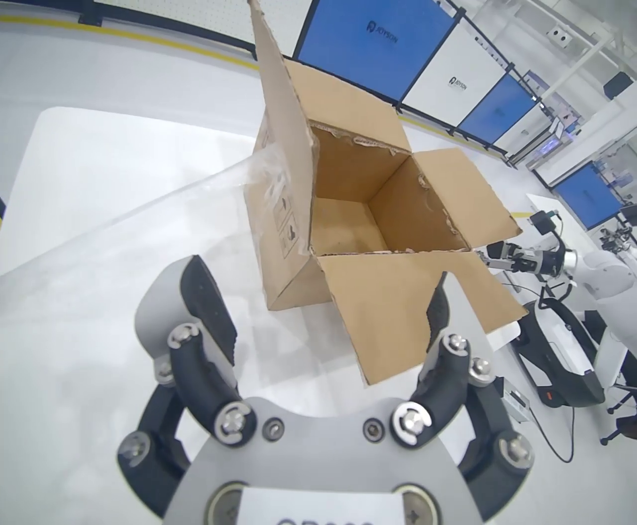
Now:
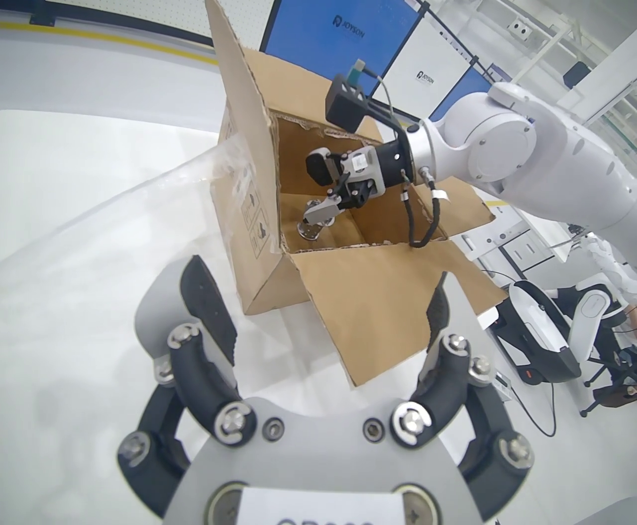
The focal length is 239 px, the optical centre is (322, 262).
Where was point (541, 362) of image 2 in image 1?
[563, 384]
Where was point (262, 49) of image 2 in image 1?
[295, 54]
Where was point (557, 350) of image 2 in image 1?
[581, 373]
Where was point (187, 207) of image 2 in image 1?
[221, 206]
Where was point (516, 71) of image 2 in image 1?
[554, 79]
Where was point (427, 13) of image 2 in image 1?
[462, 18]
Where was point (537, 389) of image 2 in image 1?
[557, 412]
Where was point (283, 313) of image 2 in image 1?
[304, 311]
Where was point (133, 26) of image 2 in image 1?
[175, 29]
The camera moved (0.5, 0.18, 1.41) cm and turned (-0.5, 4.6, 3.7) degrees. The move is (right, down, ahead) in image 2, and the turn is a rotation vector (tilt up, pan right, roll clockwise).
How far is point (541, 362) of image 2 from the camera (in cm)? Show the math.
In image 1: (563, 384)
Lens distortion: too large to triangulate
Depth ≈ 143.7 cm
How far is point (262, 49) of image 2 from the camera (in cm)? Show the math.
In image 1: (295, 54)
Lens distortion: too large to triangulate
Depth ≈ 196.3 cm
